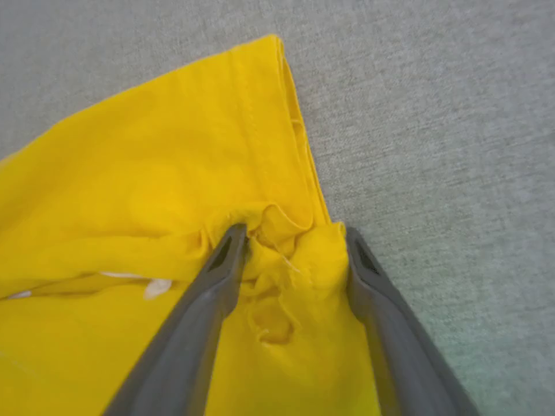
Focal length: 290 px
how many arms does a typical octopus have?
eight arms
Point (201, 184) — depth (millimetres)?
110 millimeters.
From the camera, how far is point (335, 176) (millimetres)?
100 millimeters.
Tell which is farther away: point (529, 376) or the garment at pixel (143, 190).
The garment at pixel (143, 190).
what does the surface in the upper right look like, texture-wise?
it's plain grey with a fine, slightly grainy, fabric-like texture.
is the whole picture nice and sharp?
no, it's a bit soft, and the dark shapes at the bottom are especially blurry.
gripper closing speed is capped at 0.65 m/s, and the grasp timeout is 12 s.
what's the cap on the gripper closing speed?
0.65 m/s
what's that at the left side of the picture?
it's a piece of bright yellow fabric, folded and bunched up.
